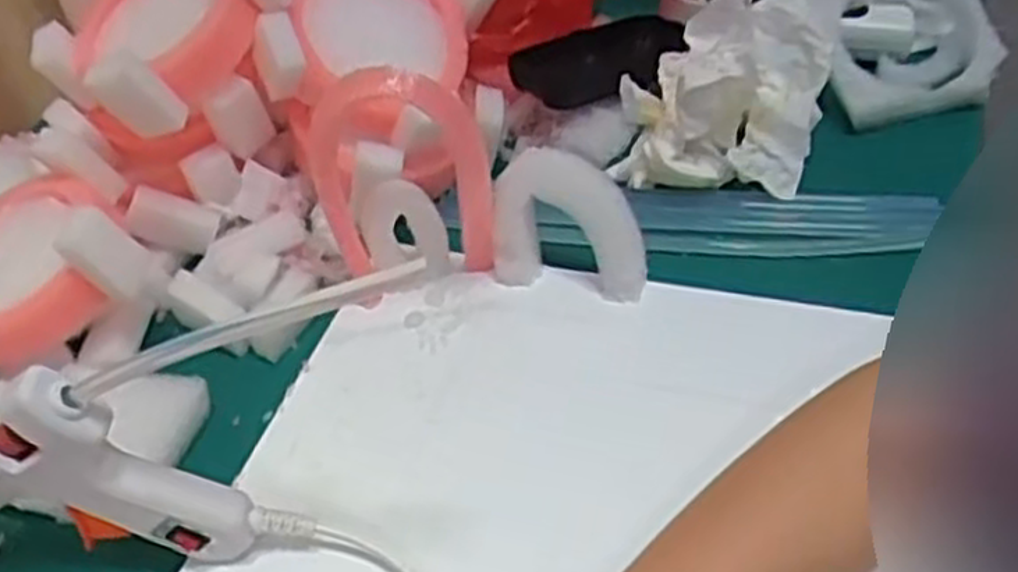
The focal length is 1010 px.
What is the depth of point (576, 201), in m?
0.488
